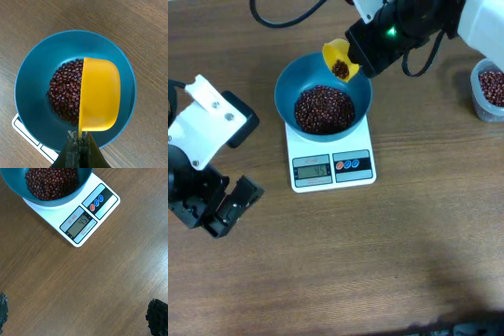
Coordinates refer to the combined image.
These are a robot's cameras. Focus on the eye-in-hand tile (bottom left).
Is the tool tip left of the scale at (87, 214)? Write 1 for yes and 0 for no. 1
